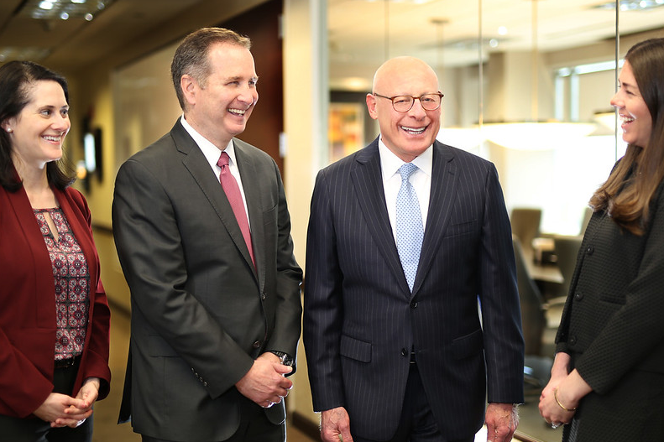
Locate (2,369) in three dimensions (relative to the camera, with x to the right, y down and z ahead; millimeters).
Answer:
(-837, 379, 2031)

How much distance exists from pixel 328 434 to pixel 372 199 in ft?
2.21

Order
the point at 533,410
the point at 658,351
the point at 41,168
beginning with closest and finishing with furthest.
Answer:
1. the point at 658,351
2. the point at 41,168
3. the point at 533,410

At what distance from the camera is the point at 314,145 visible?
4.87 metres

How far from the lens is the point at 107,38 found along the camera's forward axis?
353 inches

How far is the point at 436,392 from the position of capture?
215cm

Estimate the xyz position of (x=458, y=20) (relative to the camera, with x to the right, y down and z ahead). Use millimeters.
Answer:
(610, -965, 3817)

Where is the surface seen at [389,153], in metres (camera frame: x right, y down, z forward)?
(0.16, -0.19, 2.26)

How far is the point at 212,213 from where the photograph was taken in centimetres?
212

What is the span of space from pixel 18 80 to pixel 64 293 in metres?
0.58

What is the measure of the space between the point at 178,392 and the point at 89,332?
1.11 ft

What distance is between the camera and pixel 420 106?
7.06ft

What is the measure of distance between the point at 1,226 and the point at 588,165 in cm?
218

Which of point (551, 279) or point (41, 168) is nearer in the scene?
point (41, 168)

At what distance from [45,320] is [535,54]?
7.56ft

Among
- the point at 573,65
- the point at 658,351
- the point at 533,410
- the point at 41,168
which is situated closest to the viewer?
the point at 658,351

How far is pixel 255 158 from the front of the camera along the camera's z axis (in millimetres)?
2360

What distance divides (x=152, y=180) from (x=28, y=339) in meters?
0.53

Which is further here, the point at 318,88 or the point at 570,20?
the point at 318,88

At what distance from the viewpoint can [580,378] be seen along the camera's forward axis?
1.89 metres

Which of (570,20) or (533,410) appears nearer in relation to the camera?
(570,20)

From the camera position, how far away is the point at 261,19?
18.0 ft

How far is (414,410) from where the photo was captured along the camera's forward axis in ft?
7.19
